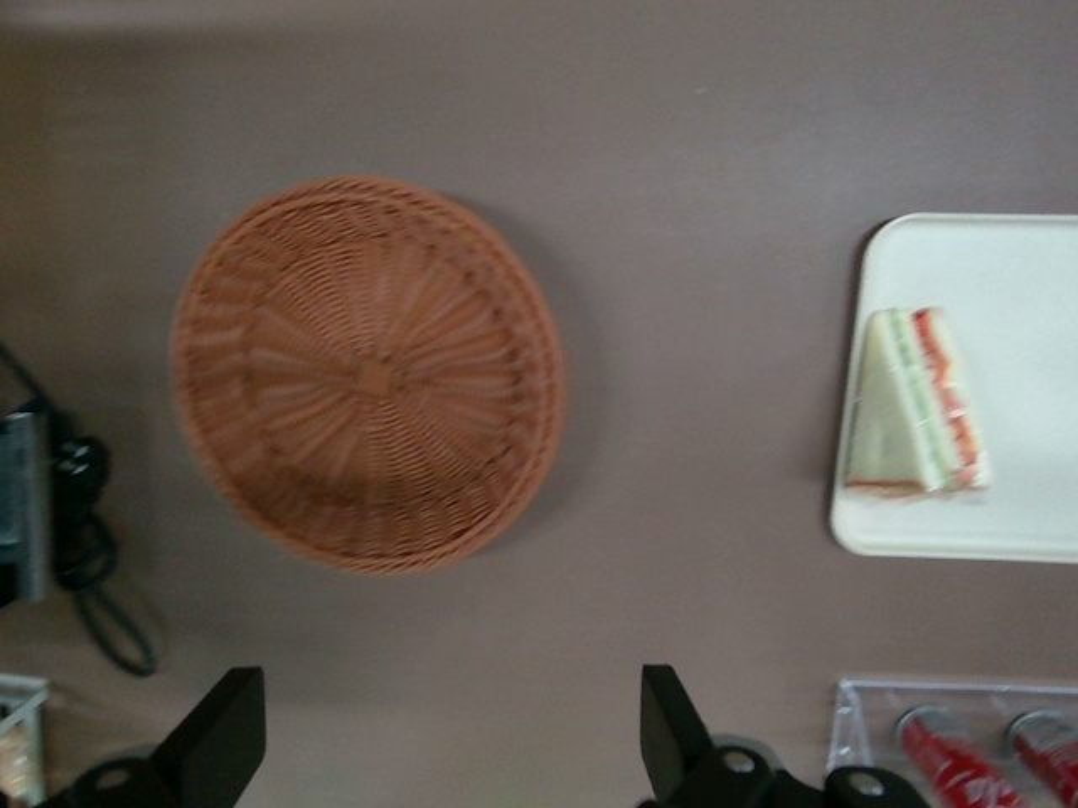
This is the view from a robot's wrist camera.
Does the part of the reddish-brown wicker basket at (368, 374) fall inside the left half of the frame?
yes
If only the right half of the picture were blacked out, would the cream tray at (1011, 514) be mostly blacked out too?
yes
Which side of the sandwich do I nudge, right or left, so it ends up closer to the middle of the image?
right
